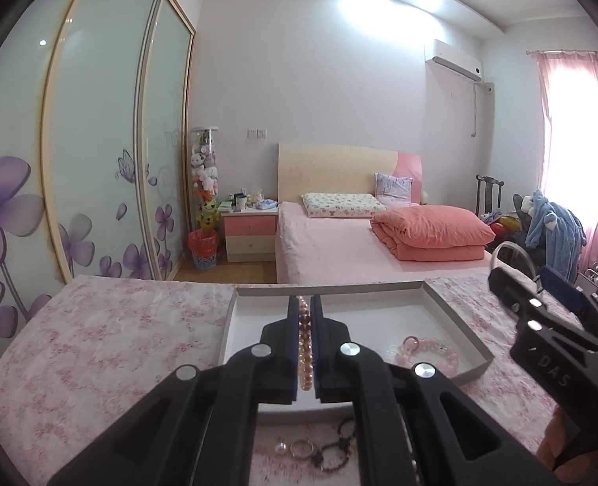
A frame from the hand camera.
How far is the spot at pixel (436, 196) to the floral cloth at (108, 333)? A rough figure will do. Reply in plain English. ~3.0 meters
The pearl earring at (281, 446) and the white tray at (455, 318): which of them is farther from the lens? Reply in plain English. The white tray is farther.
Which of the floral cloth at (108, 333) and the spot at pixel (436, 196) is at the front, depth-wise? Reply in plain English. The floral cloth at (108, 333), it seems.
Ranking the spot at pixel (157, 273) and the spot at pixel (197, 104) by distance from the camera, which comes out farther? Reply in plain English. It's the spot at pixel (197, 104).
